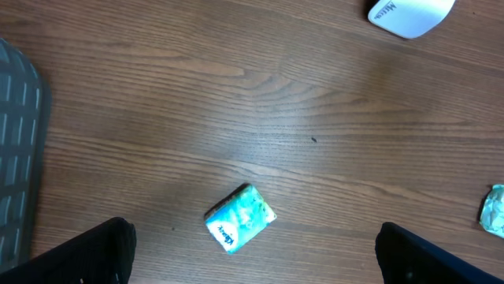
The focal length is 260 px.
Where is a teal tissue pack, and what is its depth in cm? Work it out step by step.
Location: (239, 219)
Edge pixels: (215, 237), (263, 200)
Size in the image = sqrt((263 - 215)^2 + (237 - 200)^2) = 61 px
True size: about 7.3 cm
Depth = focal length * true size / size in the image = 260 * 7.3 / 61 = 31.1 cm
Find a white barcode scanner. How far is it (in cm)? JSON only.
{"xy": [408, 18], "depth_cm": 34.5}
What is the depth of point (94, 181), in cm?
30.9
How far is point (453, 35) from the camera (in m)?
0.402
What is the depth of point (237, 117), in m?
0.340
